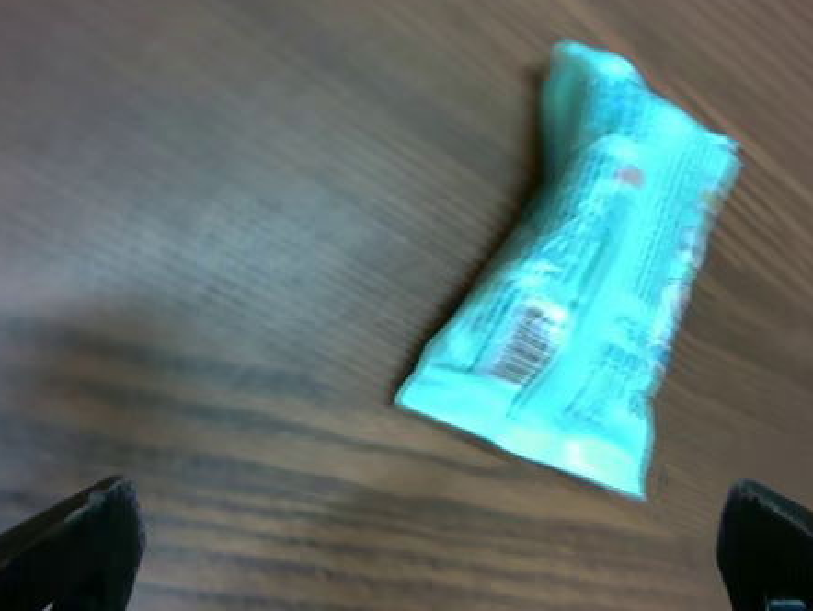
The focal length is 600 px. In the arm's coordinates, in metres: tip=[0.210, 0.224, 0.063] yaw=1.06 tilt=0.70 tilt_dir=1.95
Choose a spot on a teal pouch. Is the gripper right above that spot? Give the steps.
Teal pouch: at (539, 368)
Spot straight below the gripper: (297, 444)
Error right in the image ≈ 0.063 m
Error up in the image ≈ 0.020 m
Image right, in the arm's axes = (cos(yaw), sin(yaw)) = (cos(1.06), sin(1.06)) = (0.489, 0.872)
Image up, in the arm's axes = (-sin(yaw), cos(yaw)) = (-0.872, 0.489)
Move = error right × image right + error up × image up = 0.063 × (0.489, 0.872) + 0.020 × (-0.872, 0.489) = (0.013, 0.065) m
Goal = tip + move = (0.210, 0.224) + (0.013, 0.065) = (0.223, 0.289) m
Length of the move = √(0.013² + 0.065²) = 0.066 m
Lined up (within 0.02 m)? 0.066 ≥ 0.02, so no
